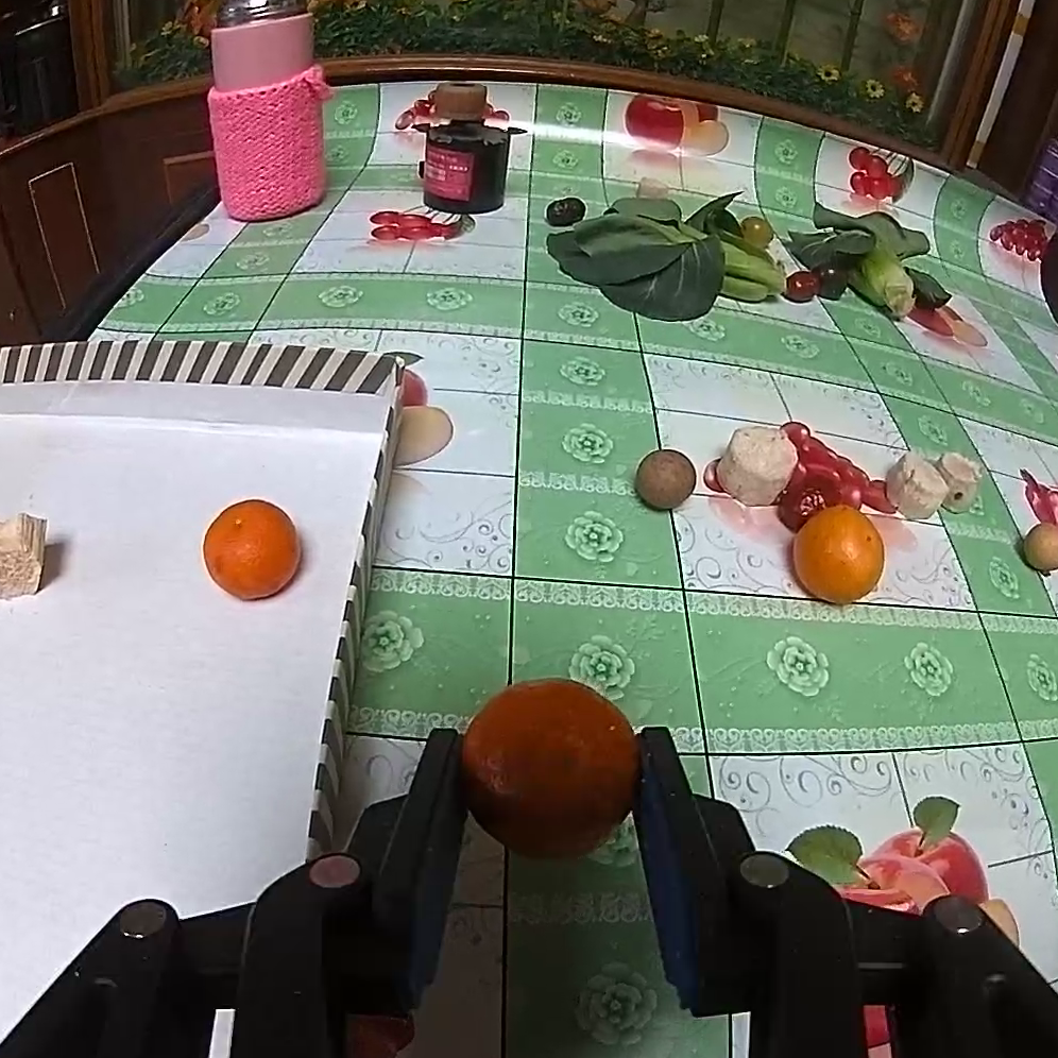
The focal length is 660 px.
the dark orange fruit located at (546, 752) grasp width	30 mm.
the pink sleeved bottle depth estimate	292 mm.
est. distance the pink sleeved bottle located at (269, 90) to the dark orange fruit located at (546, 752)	415 mm.
